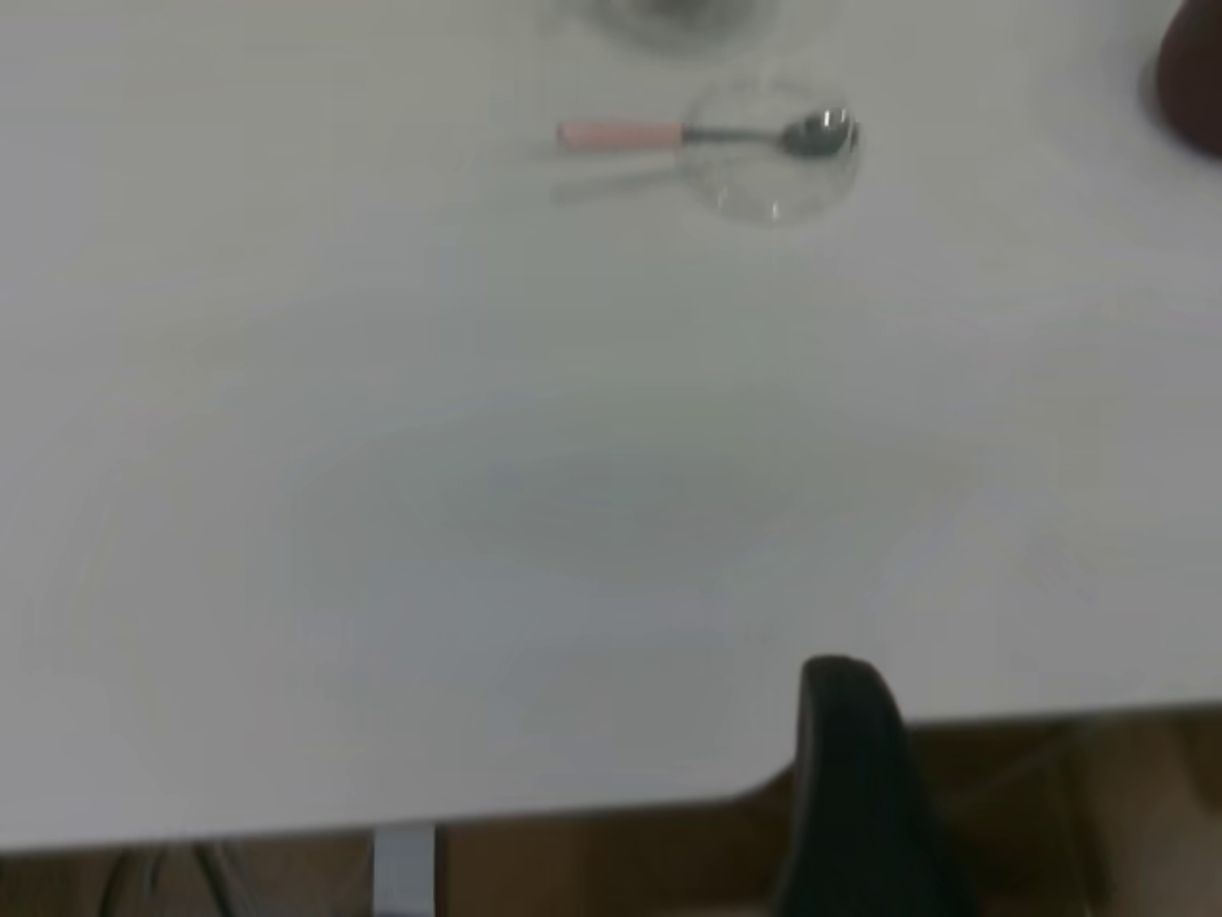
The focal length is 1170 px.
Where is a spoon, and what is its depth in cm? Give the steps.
Pixel: (816, 134)
Edge pixels: (564, 147), (854, 131)
Size in pixels = √((854 - 564)² + (147 - 131)²) = 290 px
Physical size ≈ 13.9 cm
Depth = focal length × physical size / size in pixels = 1170 × 13.9 / 290 = 56.1 cm
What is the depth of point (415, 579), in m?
0.48
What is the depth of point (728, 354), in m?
0.52
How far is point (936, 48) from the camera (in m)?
0.59
